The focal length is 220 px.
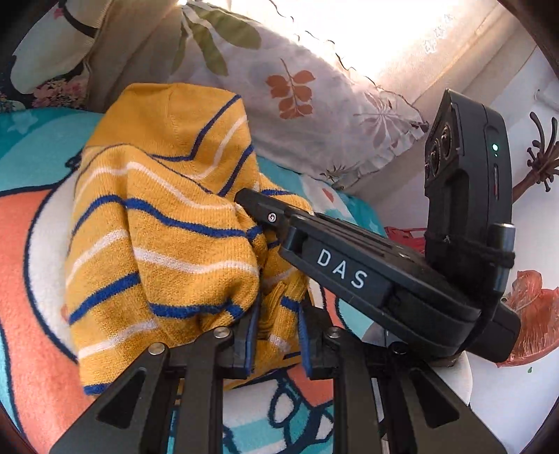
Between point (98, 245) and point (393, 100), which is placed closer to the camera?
point (98, 245)

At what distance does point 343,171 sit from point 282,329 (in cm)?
40.3

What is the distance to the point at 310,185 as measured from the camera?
0.390 meters

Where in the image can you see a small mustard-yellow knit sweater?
[164, 224]

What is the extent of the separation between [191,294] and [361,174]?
1.535 feet

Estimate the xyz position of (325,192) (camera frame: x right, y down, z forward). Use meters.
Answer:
(0.096, -0.084, 0.417)

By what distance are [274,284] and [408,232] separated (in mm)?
783

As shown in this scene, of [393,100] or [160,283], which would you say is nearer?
[160,283]

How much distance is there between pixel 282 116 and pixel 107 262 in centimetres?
27.8

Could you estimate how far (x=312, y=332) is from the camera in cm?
8.1

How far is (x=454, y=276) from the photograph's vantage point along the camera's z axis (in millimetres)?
54

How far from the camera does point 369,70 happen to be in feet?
0.880

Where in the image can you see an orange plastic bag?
[531, 314]

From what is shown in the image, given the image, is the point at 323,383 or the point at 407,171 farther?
the point at 407,171

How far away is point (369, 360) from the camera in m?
0.064

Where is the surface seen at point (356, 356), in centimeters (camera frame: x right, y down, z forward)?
(2.8, 4.3, 6.3)

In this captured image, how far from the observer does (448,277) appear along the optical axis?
2.27 inches

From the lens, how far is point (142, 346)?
0.071m

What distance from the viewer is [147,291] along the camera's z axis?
75 millimetres
